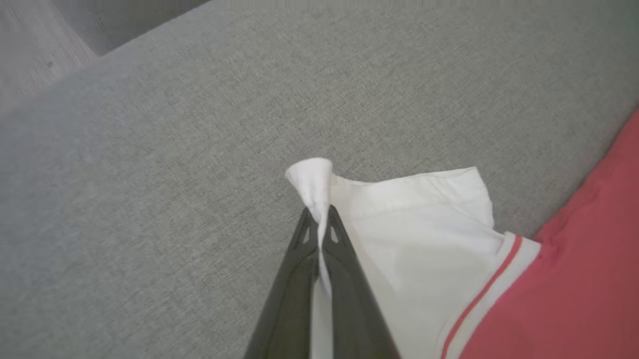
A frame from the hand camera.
lens-to-spot at x=363, y=174 distance (centimeters): 14
far object the spot at x=63, y=198 vs the spot at x=539, y=16: spot at x=539, y=16
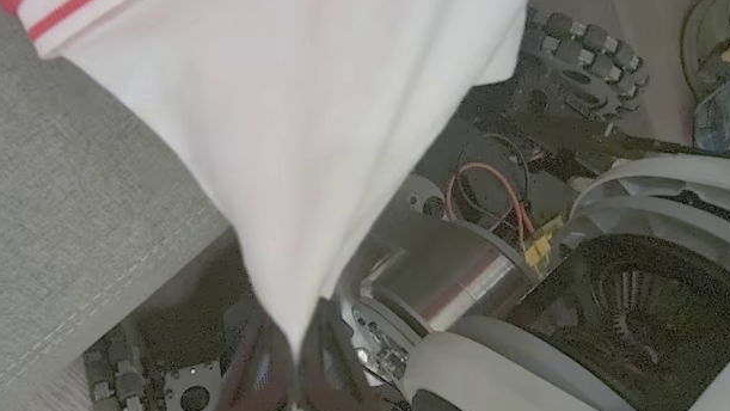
lens-to-spot at x=348, y=94 distance (centimeters): 12
far object the spot at x=165, y=363 vs the spot at x=42, y=278: spot at x=165, y=363
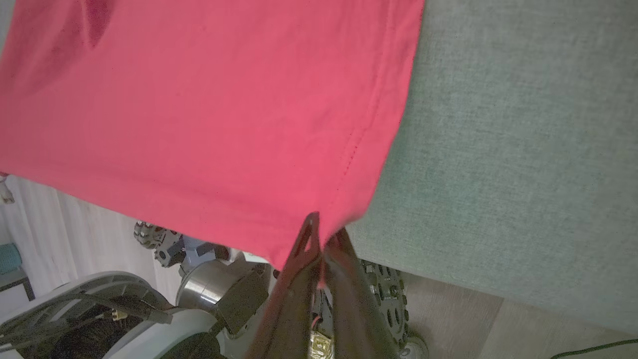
lens-to-spot at x=443, y=138 distance (centimeters): 14
far object the spot at x=432, y=210 vs the spot at x=447, y=333: spot at x=447, y=333
